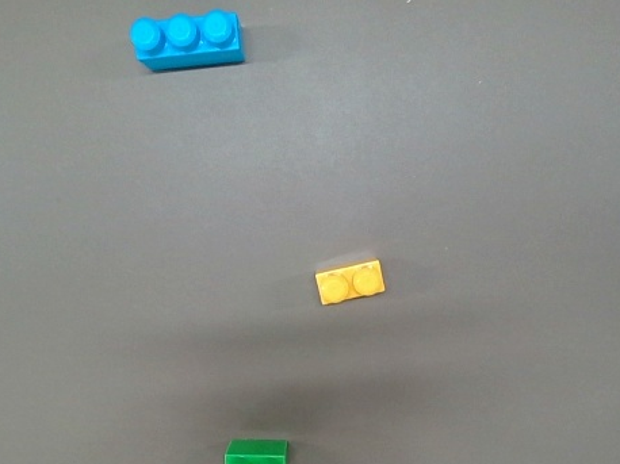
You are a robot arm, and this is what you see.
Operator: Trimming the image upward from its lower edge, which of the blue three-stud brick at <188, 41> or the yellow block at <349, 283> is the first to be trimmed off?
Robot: the yellow block
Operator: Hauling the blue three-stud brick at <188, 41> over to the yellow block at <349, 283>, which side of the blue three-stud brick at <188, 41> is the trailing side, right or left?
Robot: left
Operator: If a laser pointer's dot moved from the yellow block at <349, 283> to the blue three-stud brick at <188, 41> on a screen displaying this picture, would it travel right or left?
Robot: left
